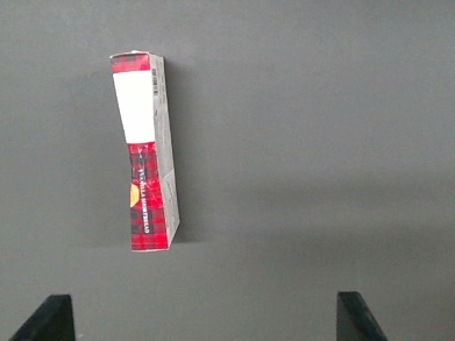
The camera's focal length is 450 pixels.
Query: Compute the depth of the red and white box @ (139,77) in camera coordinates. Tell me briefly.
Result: I'd say 439 mm.
